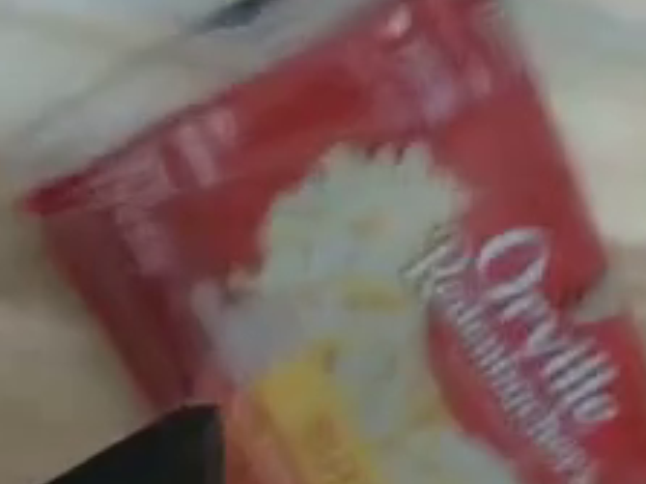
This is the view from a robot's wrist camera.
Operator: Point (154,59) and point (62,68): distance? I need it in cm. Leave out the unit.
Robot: 2
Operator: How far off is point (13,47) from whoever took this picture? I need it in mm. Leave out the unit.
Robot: 177
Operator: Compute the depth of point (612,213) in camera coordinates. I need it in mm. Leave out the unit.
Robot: 262
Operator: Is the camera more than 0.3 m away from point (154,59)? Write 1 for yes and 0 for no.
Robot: 0
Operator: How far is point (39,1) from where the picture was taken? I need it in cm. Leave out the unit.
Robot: 18
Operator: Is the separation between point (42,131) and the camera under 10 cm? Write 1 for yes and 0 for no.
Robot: 0
